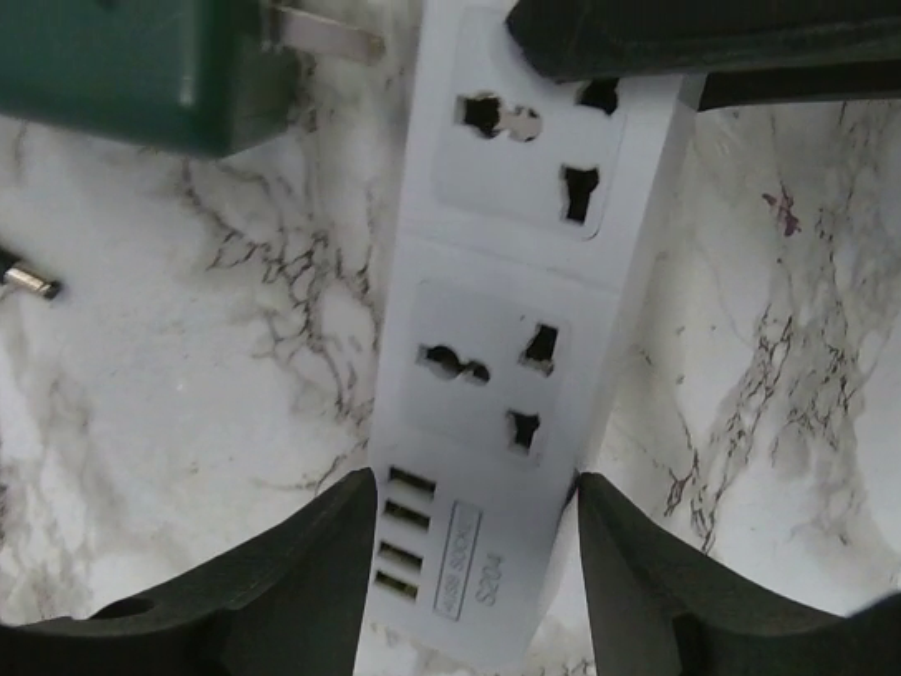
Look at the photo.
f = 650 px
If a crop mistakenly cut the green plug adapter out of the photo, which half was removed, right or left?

left

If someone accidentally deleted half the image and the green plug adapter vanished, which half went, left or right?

left

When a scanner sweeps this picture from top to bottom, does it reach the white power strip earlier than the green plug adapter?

no

